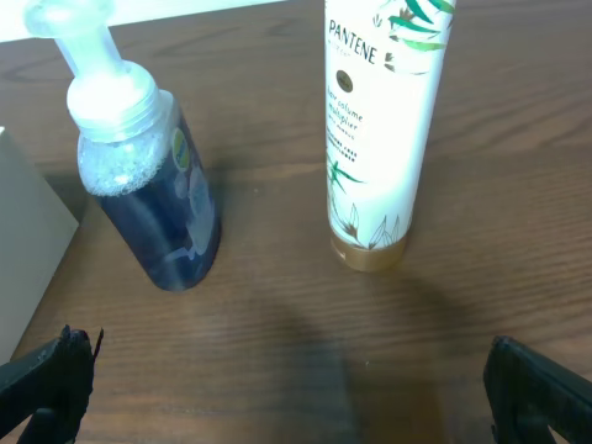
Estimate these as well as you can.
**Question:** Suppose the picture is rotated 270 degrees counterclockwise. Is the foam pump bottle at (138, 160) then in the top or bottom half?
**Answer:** top

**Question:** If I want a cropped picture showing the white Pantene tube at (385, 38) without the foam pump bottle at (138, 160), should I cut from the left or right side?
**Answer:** left

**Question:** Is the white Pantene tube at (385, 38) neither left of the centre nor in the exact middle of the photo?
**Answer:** yes

